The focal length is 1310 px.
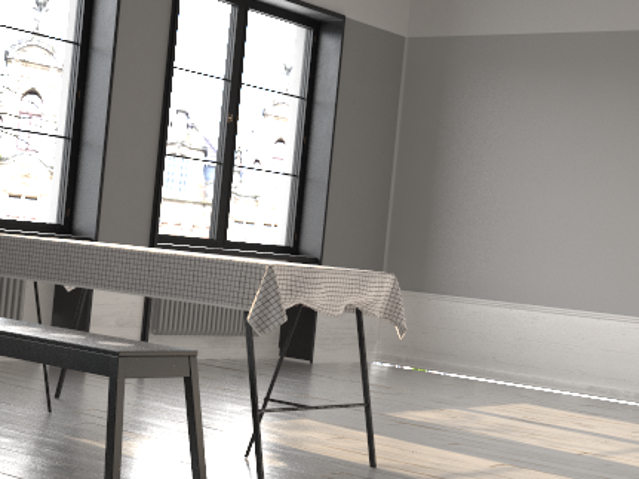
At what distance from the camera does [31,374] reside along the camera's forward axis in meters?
7.32

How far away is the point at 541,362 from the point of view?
969cm

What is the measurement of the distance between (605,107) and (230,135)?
2709 mm

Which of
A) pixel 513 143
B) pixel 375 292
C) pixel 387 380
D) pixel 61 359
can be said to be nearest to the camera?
pixel 61 359

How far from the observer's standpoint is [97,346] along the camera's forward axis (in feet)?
14.4

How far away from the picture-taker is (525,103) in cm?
991

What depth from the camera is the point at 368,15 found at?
10167 mm

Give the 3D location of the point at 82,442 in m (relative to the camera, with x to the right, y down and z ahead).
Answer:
(-0.94, 0.81, 5.17)

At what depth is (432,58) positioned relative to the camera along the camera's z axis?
10.4 m

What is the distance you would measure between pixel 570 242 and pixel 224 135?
263 cm

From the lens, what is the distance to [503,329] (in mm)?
9897

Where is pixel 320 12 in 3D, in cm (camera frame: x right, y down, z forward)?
(1, -166, 963)

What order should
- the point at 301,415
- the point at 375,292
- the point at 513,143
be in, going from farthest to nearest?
the point at 513,143 → the point at 301,415 → the point at 375,292

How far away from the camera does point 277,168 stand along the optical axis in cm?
5826

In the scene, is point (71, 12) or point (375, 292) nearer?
point (375, 292)

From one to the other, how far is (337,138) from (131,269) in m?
5.02

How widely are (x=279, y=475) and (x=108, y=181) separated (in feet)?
12.0

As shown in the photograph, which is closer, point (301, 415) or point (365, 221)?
point (301, 415)

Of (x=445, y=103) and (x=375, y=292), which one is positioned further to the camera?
(x=445, y=103)

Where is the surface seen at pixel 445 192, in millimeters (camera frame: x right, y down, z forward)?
(983, -370, 10291)

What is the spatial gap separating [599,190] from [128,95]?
3.52 metres

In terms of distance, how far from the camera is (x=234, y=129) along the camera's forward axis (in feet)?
30.6

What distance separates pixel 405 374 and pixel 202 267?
501 centimetres
